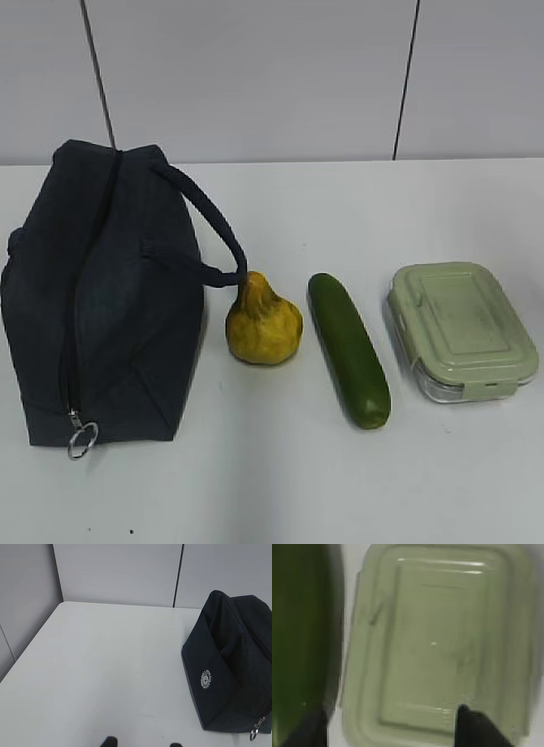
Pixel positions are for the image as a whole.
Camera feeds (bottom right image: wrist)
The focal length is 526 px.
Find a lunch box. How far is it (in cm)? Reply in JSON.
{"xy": [439, 651], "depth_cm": 30.0}
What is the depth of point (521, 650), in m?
0.292
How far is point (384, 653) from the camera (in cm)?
30.7
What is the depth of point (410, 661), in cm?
30.3
